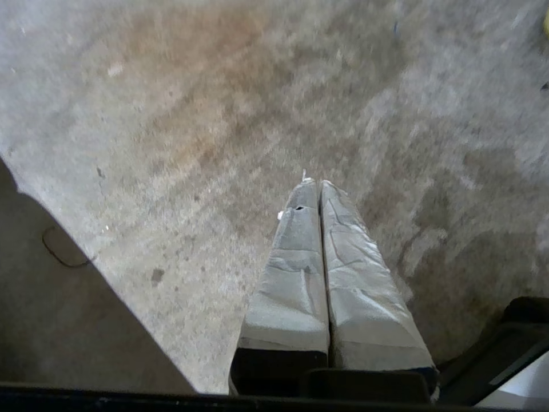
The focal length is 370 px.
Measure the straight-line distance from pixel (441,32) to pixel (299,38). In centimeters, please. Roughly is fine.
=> 22 cm
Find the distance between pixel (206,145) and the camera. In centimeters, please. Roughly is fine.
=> 60 cm
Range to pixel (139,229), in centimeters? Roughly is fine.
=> 60 cm
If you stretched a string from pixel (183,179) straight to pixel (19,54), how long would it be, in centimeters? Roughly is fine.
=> 35 cm
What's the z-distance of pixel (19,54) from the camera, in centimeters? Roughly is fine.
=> 63 cm
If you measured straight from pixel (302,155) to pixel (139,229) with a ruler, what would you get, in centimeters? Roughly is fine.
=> 29 cm
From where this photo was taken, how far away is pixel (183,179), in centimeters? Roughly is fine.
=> 60 cm
